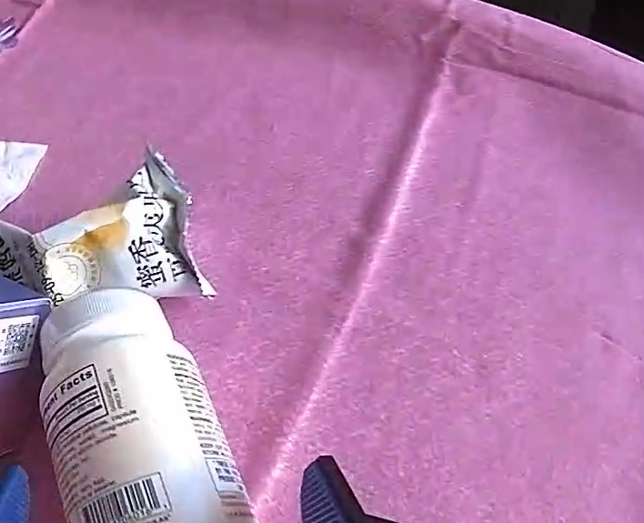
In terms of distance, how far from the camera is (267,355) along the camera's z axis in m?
0.18

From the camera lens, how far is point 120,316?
0.467 ft

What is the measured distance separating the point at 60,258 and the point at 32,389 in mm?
43

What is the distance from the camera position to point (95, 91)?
27.3 centimetres

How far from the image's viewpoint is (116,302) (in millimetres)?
146

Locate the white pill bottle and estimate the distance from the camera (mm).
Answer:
[145, 465], 114 mm

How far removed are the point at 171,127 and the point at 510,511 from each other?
21.2cm

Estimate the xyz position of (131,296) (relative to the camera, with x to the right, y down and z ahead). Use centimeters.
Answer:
(-5.3, 0.9, 15.1)

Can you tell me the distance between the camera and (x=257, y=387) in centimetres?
17.6

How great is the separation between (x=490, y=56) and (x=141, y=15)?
20.6 centimetres

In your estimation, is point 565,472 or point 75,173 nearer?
point 565,472

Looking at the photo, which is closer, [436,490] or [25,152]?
[436,490]

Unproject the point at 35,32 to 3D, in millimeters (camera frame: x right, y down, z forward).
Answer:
(-177, -160, 317)

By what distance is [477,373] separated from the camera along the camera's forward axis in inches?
7.16

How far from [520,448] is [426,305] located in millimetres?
60

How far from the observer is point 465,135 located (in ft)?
0.83

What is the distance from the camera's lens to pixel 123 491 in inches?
4.31

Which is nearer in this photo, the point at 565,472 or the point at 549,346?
the point at 565,472
